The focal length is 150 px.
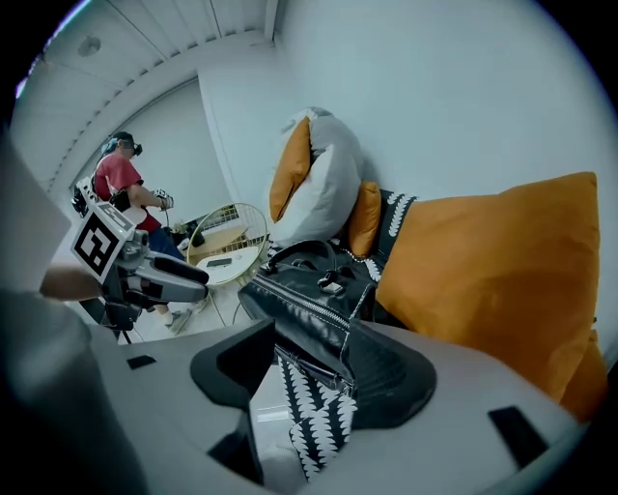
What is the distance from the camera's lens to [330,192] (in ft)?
1.651

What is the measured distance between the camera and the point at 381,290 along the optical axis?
1.350 feet

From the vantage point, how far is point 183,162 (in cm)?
146.4

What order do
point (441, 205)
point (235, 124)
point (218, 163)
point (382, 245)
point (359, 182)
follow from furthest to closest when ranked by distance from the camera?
1. point (218, 163)
2. point (235, 124)
3. point (382, 245)
4. point (359, 182)
5. point (441, 205)

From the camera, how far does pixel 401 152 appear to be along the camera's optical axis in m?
0.473

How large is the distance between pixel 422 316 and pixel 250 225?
2.009m

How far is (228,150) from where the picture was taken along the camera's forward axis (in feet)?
4.756

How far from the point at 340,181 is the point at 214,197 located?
78.58 inches

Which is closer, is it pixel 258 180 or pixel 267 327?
pixel 267 327

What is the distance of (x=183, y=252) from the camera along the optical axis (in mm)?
1229

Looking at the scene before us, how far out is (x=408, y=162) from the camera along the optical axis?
462mm

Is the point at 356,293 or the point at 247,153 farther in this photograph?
the point at 247,153

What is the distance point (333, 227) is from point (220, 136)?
187.9cm

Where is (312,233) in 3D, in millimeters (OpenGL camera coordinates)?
(12, 59, -627)

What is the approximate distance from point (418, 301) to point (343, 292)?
21.8cm

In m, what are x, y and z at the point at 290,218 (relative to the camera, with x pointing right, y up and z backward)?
(-0.091, 0.136, -0.664)

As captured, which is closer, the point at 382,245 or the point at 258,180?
the point at 382,245

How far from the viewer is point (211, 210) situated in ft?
6.057

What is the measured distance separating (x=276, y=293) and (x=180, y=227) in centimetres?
172.3

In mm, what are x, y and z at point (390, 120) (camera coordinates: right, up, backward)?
(336, 527, -443)

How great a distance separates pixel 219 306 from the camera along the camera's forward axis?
1103 mm

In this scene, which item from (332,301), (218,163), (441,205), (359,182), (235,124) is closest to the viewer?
(332,301)

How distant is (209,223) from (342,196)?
2.151 m
